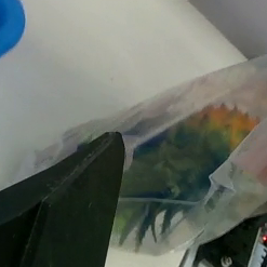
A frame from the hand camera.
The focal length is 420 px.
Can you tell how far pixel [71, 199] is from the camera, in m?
0.103
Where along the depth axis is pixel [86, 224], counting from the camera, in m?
0.115
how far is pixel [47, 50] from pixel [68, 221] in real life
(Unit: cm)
44.7
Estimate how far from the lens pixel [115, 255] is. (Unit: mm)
472
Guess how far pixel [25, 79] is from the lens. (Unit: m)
0.494
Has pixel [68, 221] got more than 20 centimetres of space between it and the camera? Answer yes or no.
no
